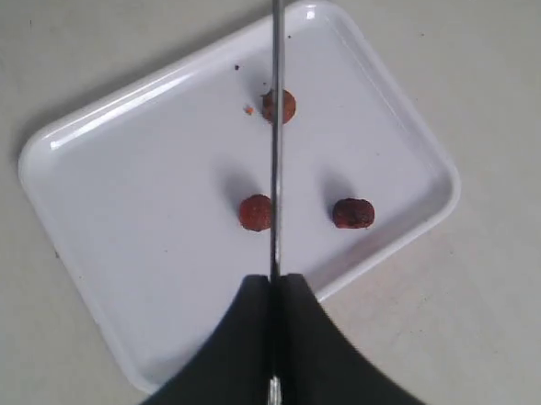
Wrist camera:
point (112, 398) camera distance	288 millimeters
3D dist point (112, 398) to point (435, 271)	229 millimeters
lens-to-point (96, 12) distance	332 millimeters
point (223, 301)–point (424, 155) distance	181 millimeters
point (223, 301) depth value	304 millimeters
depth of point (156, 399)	67 millimeters
